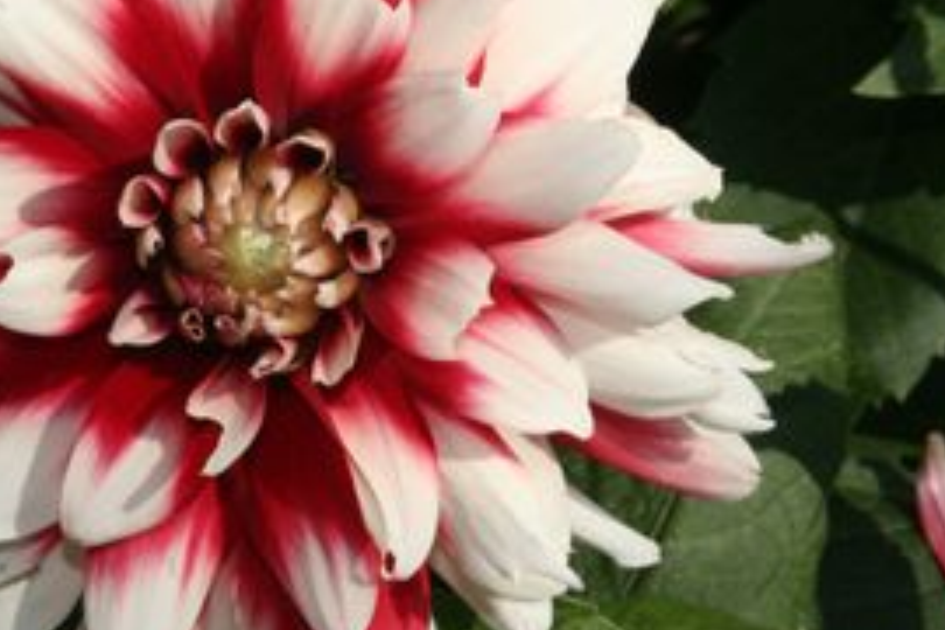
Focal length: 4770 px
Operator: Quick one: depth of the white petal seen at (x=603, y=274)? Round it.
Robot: 0.46m.
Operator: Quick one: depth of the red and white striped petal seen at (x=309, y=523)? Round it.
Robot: 0.47m.
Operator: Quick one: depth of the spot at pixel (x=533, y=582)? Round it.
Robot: 0.47m.
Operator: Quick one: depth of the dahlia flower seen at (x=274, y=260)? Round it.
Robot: 0.47m.
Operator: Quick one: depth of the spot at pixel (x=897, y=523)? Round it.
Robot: 0.61m.
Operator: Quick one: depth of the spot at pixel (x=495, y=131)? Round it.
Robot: 0.46m.
